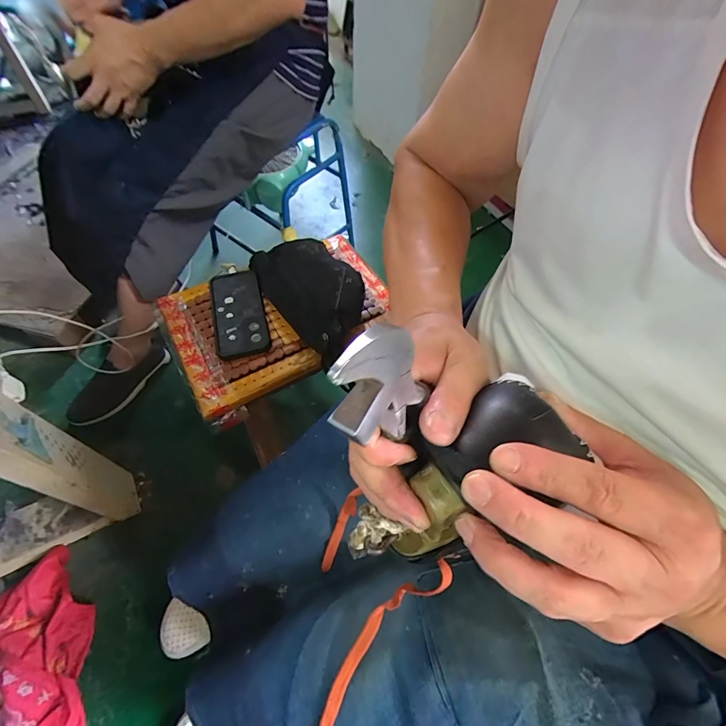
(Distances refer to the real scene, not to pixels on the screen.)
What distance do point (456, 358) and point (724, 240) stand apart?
0.129 m

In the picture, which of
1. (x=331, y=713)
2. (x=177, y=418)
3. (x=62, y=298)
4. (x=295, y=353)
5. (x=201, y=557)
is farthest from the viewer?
(x=62, y=298)

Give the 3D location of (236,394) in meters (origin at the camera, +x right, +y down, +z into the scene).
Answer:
(-0.181, 0.044, 0.539)

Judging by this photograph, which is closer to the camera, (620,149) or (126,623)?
(620,149)

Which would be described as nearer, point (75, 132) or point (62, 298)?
point (75, 132)

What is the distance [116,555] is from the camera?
0.841m

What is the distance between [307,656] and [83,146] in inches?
33.62

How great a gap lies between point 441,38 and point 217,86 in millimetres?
899

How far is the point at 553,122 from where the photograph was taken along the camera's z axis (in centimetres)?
21.3

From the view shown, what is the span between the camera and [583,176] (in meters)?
0.207

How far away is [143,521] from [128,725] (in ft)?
1.198

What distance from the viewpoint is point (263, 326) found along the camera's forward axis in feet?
1.920

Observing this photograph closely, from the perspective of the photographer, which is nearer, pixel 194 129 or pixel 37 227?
pixel 194 129

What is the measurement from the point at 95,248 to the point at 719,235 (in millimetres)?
944

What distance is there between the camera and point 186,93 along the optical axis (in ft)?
2.556

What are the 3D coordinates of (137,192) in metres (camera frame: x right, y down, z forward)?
(-0.437, -0.331, 0.733)

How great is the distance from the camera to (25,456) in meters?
0.541

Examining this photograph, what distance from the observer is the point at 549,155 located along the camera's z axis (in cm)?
22.0

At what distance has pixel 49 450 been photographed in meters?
0.603

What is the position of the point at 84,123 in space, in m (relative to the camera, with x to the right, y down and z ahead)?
(-0.519, -0.446, 0.704)

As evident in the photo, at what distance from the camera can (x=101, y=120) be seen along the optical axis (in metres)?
0.732

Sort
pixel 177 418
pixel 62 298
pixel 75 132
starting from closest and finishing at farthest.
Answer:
pixel 75 132 < pixel 177 418 < pixel 62 298

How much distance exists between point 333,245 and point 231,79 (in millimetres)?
382
